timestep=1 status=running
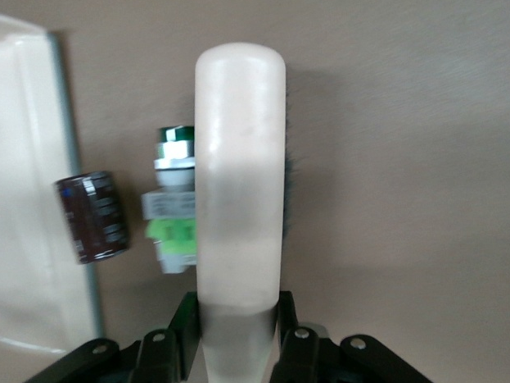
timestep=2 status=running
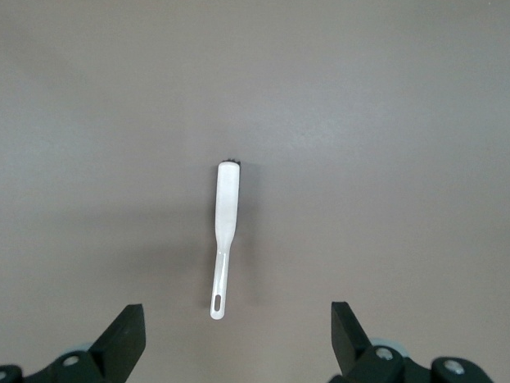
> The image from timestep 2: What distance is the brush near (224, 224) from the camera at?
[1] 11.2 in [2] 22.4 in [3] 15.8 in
[2]
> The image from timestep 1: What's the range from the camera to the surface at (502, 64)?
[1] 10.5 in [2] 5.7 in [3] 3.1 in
[2]
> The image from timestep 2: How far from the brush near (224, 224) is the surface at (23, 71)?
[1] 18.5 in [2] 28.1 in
[1]
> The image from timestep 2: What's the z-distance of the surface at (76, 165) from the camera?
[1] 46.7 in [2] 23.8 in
[2]
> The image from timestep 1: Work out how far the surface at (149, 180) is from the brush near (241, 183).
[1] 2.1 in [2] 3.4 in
[2]
